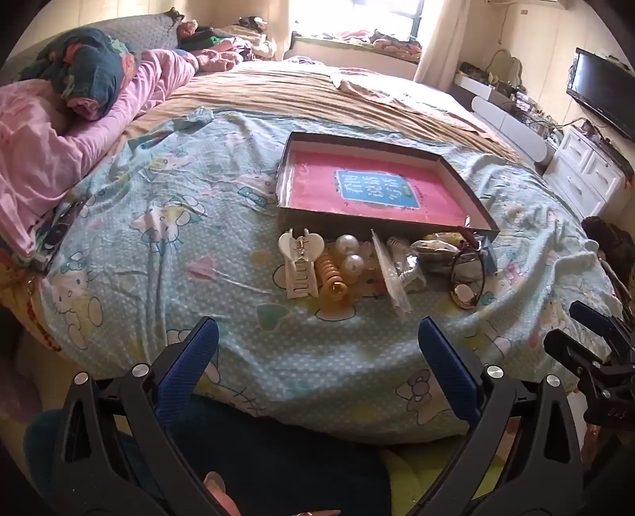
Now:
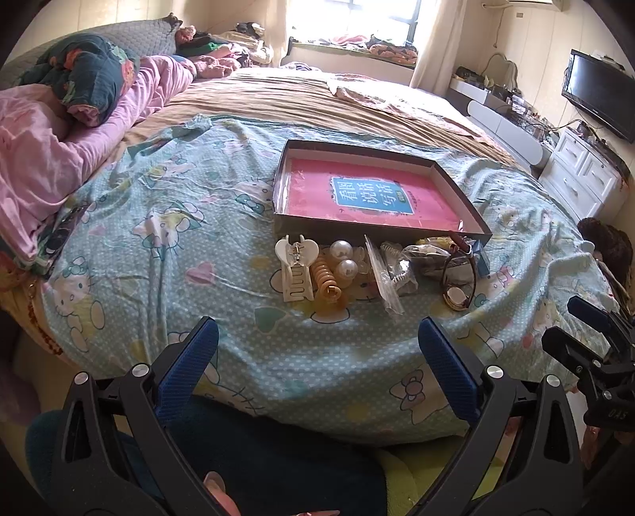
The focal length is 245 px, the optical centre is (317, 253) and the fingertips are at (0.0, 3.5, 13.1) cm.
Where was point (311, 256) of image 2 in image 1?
[316, 250]
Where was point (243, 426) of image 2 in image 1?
[244, 426]
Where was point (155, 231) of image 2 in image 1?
[155, 225]
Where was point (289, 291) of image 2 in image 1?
[292, 288]
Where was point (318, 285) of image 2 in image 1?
[323, 282]
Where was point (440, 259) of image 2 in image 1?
[448, 255]
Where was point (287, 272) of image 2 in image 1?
[291, 267]
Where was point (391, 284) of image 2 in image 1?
[398, 281]
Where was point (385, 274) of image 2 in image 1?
[392, 270]
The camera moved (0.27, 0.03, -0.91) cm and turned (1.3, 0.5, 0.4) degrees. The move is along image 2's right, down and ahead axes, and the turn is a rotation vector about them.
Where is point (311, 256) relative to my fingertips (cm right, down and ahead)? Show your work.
Same point in image 1: (316, 250)
Lens distortion: small
Corrected for the turn = (316, 250) rotated by (-1.3, -0.5, -0.4) degrees = (314, 256)
Parallax in x = 314 - 311 = 3 px, too small to triangulate
Depth by eye: about 22.3 cm
Right of the camera = (x - centre x) * depth / focal length = (311 - 317) * 22.3 / 245 = -0.5 cm
Down from the camera = (y - centre y) * depth / focal length = (256 - 253) * 22.3 / 245 = 0.3 cm
From the fingertips = (right, down, depth) - fingertips = (-0.5, 0.3, 22.3) - (0.0, 3.5, 13.1) = (-0.5, -3.2, 9.2) cm
If I closed now, would that point be between the fingertips? no
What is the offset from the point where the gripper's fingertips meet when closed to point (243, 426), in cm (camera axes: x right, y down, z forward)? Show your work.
Same point in image 1: (244, 426)
Lens distortion: too large to triangulate
Depth by eye: about 16.9 cm
Right of the camera: about -6.5 cm
Down from the camera: about 15.3 cm
From the fingertips = (right, down, depth) - fingertips = (-6.5, 15.3, 16.9) - (0.0, 3.5, 13.1) = (-6.5, 11.8, 3.8) cm
If I closed now, would that point be between the fingertips? no
